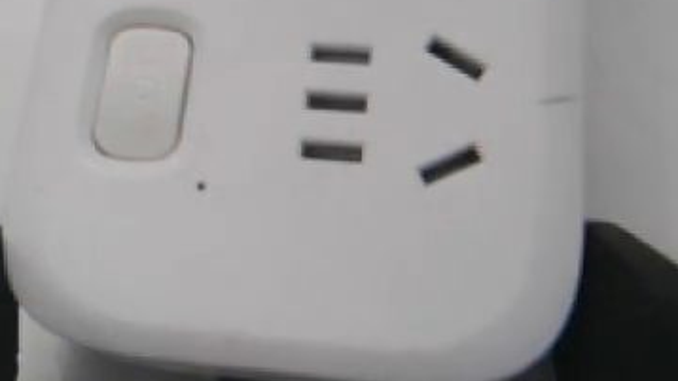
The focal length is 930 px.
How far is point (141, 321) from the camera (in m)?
0.11
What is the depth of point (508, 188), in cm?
10.9
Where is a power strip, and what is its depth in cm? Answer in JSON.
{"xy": [296, 165], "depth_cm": 11.2}
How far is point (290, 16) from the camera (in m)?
0.12
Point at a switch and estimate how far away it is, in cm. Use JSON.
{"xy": [137, 127], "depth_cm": 11.6}
